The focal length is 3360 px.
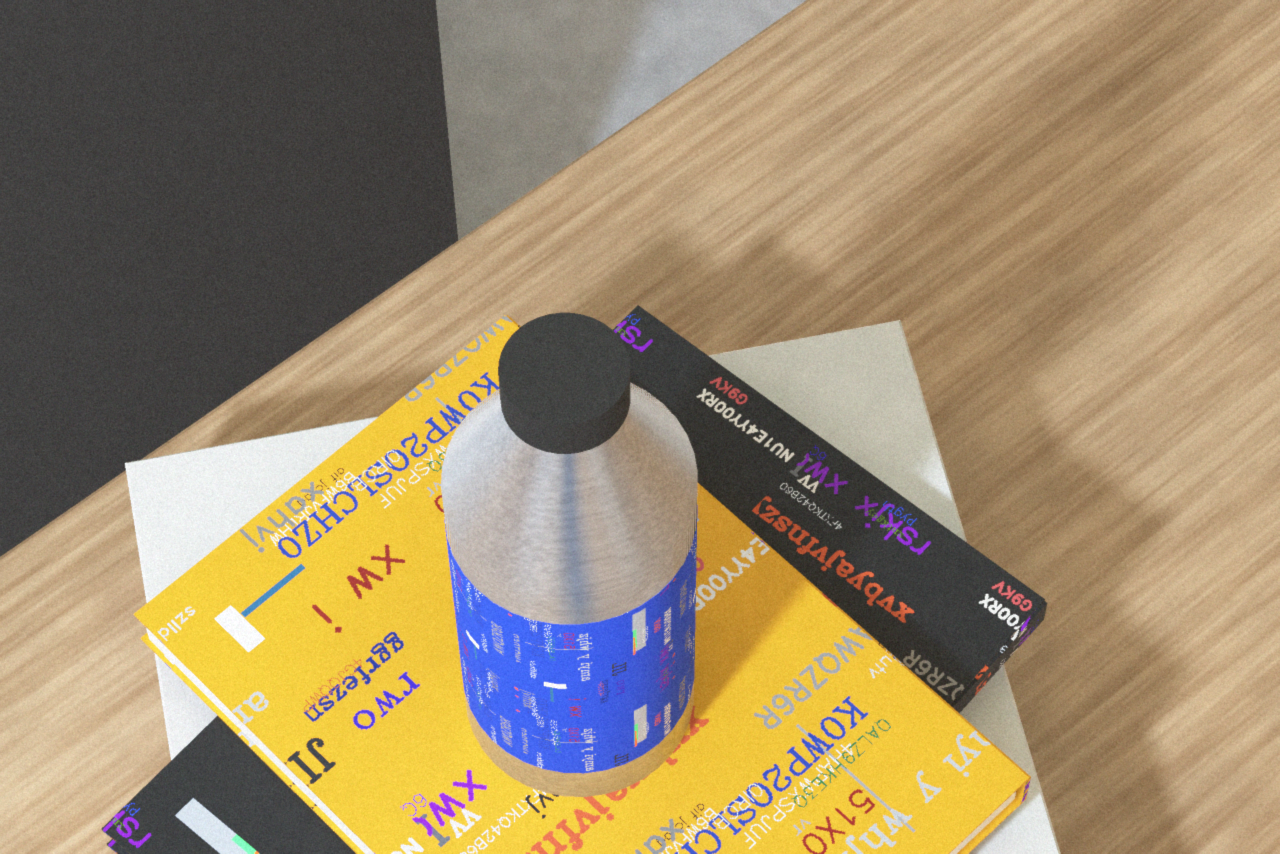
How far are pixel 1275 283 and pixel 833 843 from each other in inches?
11.08

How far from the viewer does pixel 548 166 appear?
211.4 centimetres

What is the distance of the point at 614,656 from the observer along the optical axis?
32.35 inches

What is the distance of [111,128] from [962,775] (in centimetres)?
76.2

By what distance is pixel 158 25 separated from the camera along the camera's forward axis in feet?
4.954

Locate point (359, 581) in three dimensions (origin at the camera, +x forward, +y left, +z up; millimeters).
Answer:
(922, 77, -42)

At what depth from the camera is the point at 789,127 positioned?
1.094 meters

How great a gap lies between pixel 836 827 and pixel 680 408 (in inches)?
5.69

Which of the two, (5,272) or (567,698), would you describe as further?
(5,272)

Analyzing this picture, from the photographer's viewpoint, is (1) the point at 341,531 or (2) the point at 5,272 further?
(2) the point at 5,272

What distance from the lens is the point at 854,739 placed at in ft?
2.941

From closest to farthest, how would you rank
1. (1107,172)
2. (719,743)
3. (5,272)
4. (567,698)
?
(567,698) → (719,743) → (1107,172) → (5,272)

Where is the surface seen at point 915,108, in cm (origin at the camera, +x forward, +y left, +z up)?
(109.8, -9.0, 10.4)

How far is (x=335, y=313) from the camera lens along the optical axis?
5.893ft

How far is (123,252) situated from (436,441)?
705 millimetres

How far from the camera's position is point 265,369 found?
178.7 centimetres

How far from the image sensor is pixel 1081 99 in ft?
3.607
